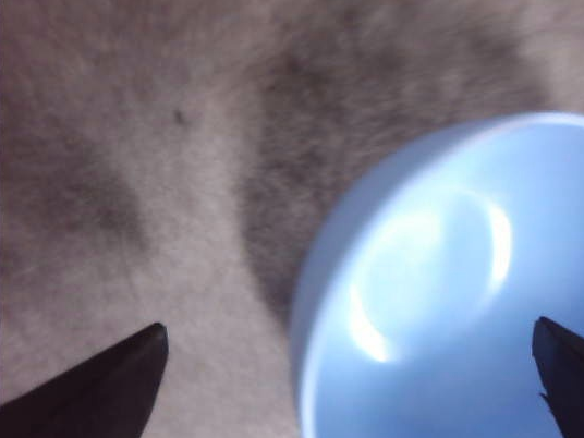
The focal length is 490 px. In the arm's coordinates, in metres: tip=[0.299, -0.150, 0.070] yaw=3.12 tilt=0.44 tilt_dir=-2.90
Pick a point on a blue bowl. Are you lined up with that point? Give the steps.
Blue bowl: pixel (495, 224)
Going straight down, the gripper lands at: (293, 269)
Gap right in the picture ~ 0.078 m
Gap up in the picture ~ 0.009 m
Picture right, in the arm's axes = (cos(yaw), sin(yaw)) = (cos(3.12), sin(3.12)) = (-1.000, 0.022)
Picture up, in the arm's axes = (-sin(yaw), cos(yaw)) = (-0.022, -1.000)
Move = gap right * picture right + gap up * picture up = 0.078 * (-1.000, 0.022) + 0.009 * (-0.022, -1.000) = (-0.078, -0.007) m
New position = tip + move = (0.299, -0.150) + (-0.078, -0.007) = (0.221, -0.157) m
Length of the move = sqrt((-0.078)**2 + (-0.007)**2) = 0.078 m
Lined up (within 0.02 m)? 0.078 >= 0.02, so no
